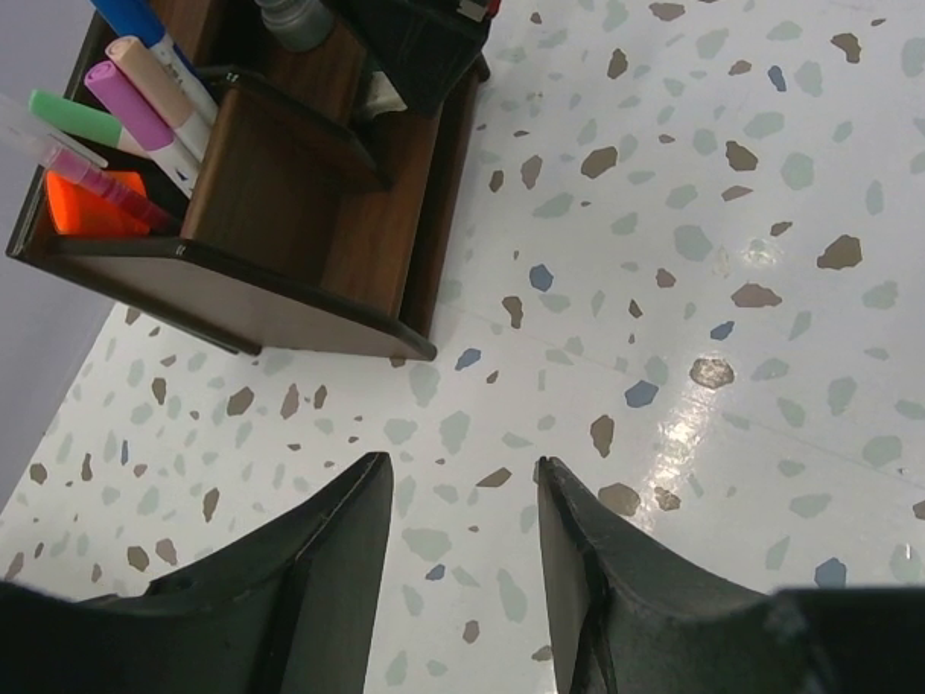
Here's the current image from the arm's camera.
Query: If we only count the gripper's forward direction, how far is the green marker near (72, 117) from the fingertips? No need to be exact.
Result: 153 mm
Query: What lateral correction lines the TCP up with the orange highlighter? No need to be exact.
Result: left: 158 mm
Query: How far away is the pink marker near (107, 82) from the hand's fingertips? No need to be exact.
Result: 187 mm
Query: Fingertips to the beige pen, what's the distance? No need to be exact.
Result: 186 mm
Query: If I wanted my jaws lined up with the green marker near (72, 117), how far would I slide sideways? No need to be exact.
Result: left: 161 mm
